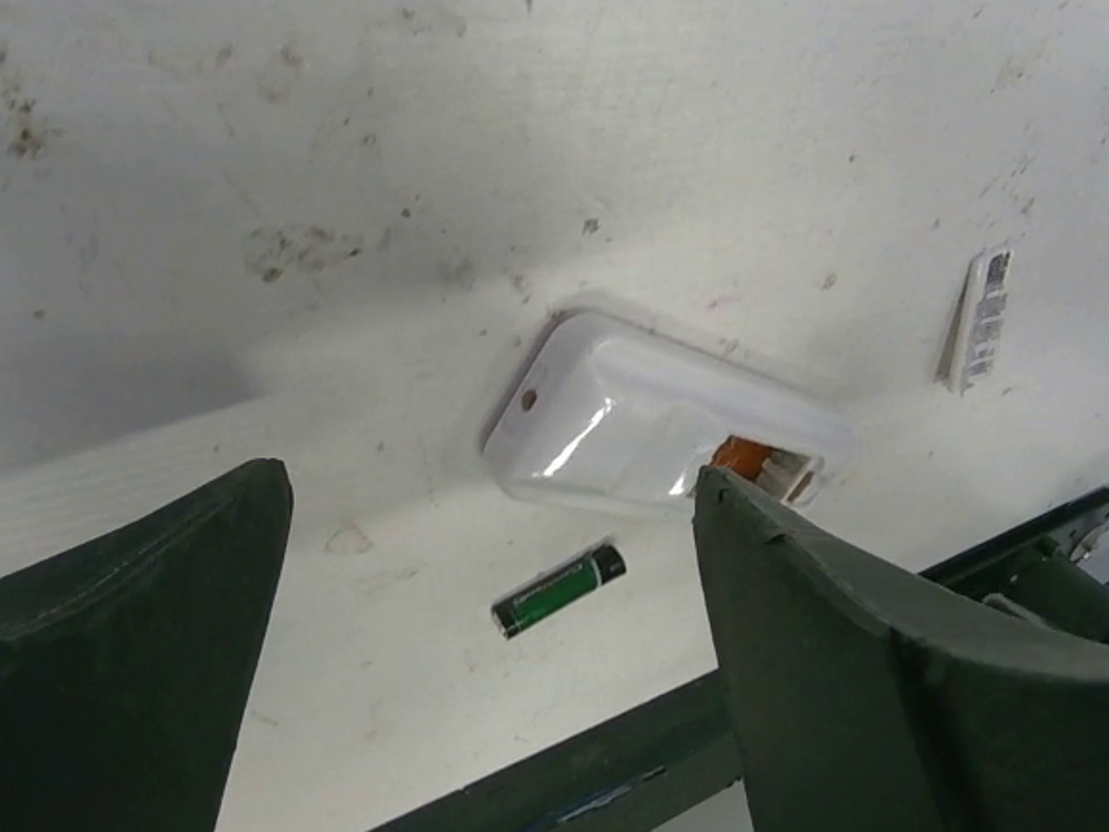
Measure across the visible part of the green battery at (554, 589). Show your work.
Real span ~ 4.3 cm
Opposite edges: (496, 623), (619, 553)
Span in pixels = sqrt((619 - 496)**2 + (623 - 553)**2) = 142 px
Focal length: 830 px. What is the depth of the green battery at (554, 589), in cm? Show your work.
Depth = focal length * real span / span in pixels = 830 * 4.3 / 142 = 25.1 cm
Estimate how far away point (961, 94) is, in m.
0.224
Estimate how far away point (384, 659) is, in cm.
23.6
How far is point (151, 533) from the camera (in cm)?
10.6
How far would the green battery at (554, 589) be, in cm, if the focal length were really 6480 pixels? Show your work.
Depth = focal length * real span / span in pixels = 6480 * 4.3 / 142 = 196.2 cm
